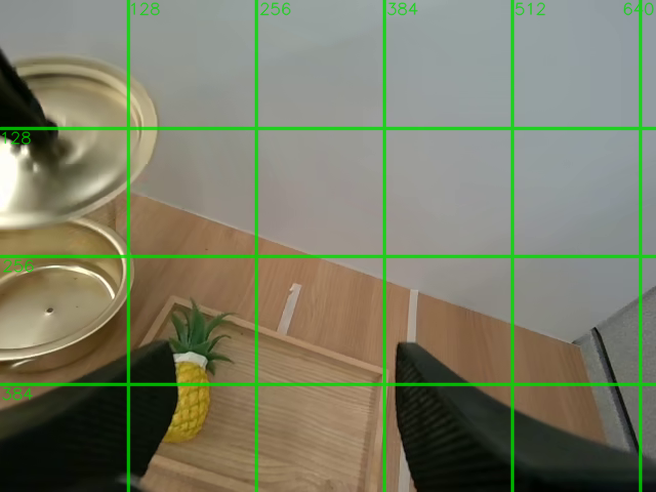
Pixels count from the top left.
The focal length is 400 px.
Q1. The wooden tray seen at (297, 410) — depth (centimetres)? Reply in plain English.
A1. The wooden tray seen at (297, 410) sits about 40.9 cm away.

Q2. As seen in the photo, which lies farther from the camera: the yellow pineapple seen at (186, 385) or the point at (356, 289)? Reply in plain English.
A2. The point at (356, 289) is further.

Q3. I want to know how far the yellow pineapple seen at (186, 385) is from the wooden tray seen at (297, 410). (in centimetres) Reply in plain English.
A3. roughly 12.3 cm

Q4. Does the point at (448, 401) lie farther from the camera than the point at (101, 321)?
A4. No

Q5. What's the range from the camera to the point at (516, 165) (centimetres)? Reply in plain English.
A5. Roughly 40.7 cm from the viewpoint.

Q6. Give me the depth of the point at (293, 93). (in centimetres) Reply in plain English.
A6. 40.1 cm or so.

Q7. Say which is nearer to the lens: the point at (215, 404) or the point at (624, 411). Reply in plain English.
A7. Closer: the point at (215, 404)

